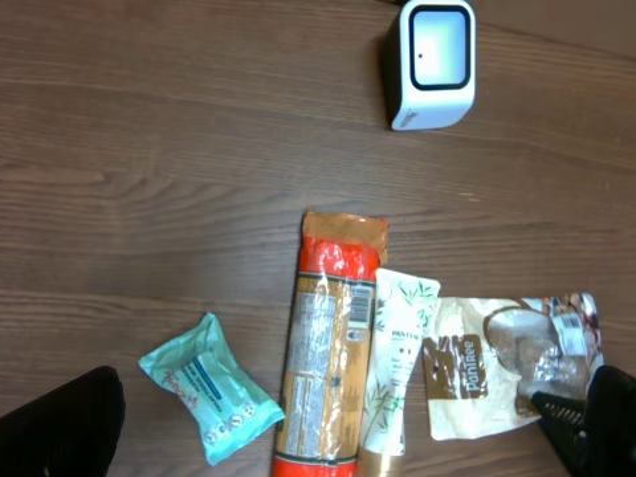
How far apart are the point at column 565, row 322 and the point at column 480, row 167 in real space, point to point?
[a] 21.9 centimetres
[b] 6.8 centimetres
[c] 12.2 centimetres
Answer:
a
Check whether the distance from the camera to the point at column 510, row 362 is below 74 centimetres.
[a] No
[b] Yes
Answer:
b
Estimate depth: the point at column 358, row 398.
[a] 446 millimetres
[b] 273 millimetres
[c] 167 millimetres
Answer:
a
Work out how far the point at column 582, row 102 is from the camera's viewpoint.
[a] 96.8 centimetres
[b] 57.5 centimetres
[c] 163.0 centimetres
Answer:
b
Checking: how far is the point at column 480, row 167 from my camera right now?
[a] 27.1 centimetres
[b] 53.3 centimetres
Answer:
b
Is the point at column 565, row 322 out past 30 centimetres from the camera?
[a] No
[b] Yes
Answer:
b
